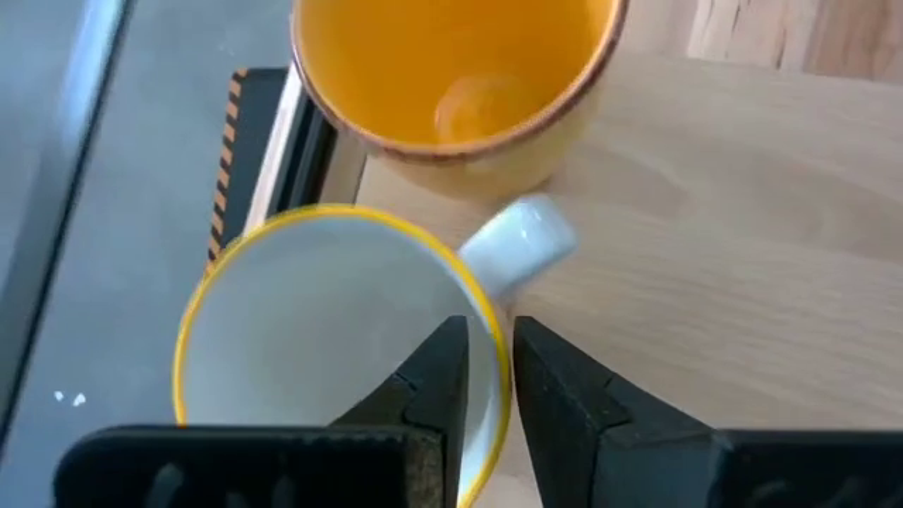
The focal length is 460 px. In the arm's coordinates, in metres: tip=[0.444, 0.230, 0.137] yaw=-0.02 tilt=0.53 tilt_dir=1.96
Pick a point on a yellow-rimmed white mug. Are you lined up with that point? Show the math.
Yellow-rimmed white mug: at (328, 294)
Going straight down, the gripper lands at: (528, 329)
Gap right in the picture ≈ -0.048 m
Gap up in the picture ≈ 0.012 m
Picture right, in the arm's axes = (cos(yaw), sin(yaw)) = (cos(-0.02), sin(-0.02)) = (1.000, -0.020)
Picture up, in the arm's axes = (-sin(yaw), cos(yaw)) = (0.020, 1.000)
Move = gap right × picture right + gap up × picture up = -0.048 × (1.000, -0.020) + 0.012 × (0.020, 1.000) = (-0.048, 0.013) m
Goal = tip + move = (0.444, 0.230) + (-0.048, 0.013) = (0.396, 0.243) m
Length of the move = √((-0.048)² + 0.013²) = 0.050 m
Lined up (within 0.02 m)? 0.050 ≥ 0.02, so no
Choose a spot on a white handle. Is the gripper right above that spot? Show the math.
White handle: at (534, 246)
Going straight down, the gripper lands at: (528, 329)
Gap right in the picture ≈ 0.009 m
Gap up in the picture ≈ 0.023 m
Picture right, in the arm's axes = (cos(yaw), sin(yaw)) = (cos(-0.02), sin(-0.02)) = (1.000, -0.020)
Picture up, in the arm's axes = (-sin(yaw), cos(yaw)) = (0.020, 1.000)
Move = gap right × picture right + gap up × picture up = 0.009 × (1.000, -0.020) + 0.023 × (0.020, 1.000) = (0.009, 0.023) m
Goal = tip + move = (0.444, 0.230) + (0.009, 0.023) = (0.453, 0.253) m
Length of the move = √(0.009² + 0.023²) = 0.025 m
Lined up (within 0.02 m)? 0.025 ≥ 0.02, so no
